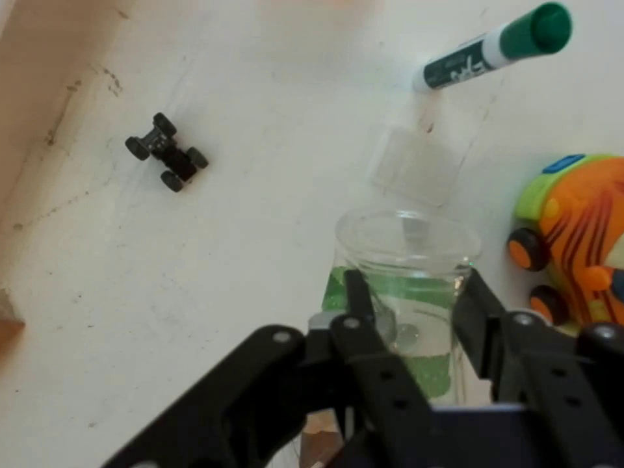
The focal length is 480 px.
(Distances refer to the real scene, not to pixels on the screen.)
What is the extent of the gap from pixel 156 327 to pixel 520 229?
23.2cm

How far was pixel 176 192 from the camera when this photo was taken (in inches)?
10.48

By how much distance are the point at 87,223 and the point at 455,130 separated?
0.22 meters

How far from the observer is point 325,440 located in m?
0.30

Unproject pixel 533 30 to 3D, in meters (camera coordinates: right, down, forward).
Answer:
(0.082, -0.075, 0.174)

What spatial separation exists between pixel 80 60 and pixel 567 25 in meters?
0.23

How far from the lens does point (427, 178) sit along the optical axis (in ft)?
0.97

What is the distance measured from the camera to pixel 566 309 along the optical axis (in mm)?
300

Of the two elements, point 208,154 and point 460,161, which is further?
point 460,161

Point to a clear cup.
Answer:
(417, 296)

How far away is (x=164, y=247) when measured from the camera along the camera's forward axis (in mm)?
277

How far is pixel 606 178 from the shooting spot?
0.883ft

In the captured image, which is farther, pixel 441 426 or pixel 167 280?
pixel 167 280

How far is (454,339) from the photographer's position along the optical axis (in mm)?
169

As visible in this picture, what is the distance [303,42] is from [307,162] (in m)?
0.07

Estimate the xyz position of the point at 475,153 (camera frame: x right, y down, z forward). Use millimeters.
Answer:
(104, -51, 300)

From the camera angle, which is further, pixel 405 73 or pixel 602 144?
pixel 602 144

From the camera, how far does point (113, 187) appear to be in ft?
0.88
